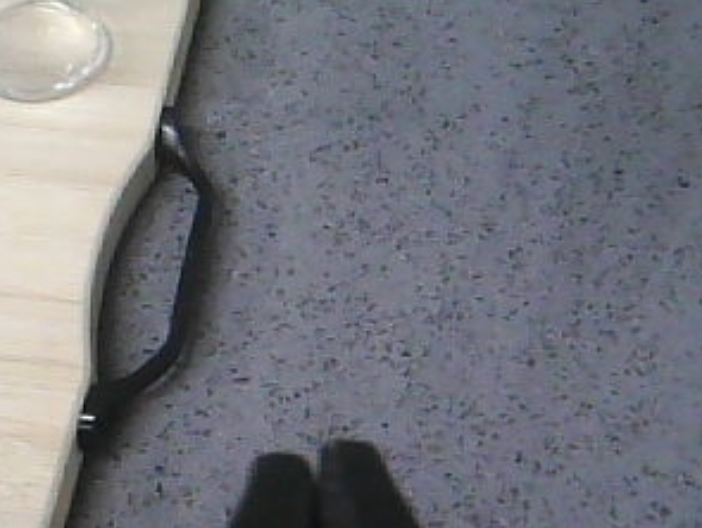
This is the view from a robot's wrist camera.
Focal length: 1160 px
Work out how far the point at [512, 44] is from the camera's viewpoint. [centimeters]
The depth is 39.8 centimeters.

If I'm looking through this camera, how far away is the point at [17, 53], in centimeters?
I'd say 33.8 centimeters.

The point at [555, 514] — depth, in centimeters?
That's 30.3 centimeters.

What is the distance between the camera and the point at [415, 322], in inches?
About 13.1 inches.

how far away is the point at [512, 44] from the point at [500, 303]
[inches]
About 4.2 inches.

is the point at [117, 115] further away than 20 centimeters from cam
yes

